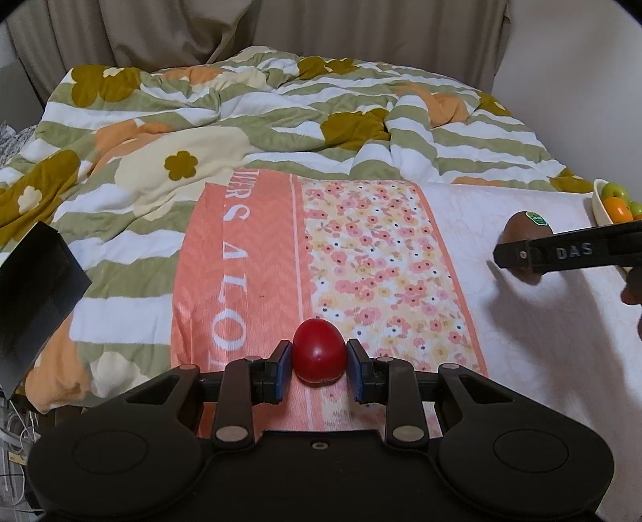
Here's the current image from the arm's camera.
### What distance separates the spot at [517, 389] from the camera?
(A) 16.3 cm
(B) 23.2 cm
(A) 16.3 cm

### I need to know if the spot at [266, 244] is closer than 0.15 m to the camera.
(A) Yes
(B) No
(B) No

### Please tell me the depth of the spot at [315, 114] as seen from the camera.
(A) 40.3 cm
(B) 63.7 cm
(B) 63.7 cm

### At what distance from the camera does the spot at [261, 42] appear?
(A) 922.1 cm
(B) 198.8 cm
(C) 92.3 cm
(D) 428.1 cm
(C) 92.3 cm

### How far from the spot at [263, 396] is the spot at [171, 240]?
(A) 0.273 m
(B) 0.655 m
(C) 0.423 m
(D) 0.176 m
(C) 0.423 m

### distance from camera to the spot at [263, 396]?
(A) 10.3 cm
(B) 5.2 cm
(A) 10.3 cm

